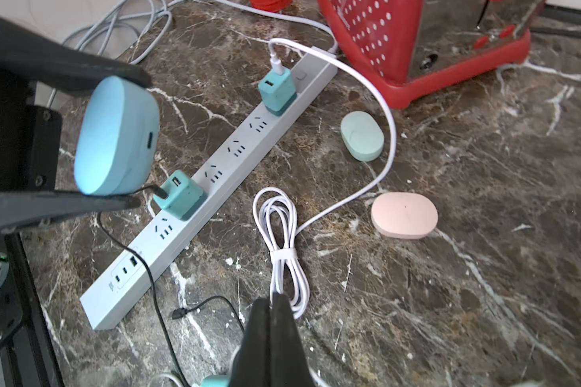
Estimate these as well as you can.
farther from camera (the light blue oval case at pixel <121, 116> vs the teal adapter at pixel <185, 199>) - The teal adapter
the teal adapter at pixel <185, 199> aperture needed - 2 inches
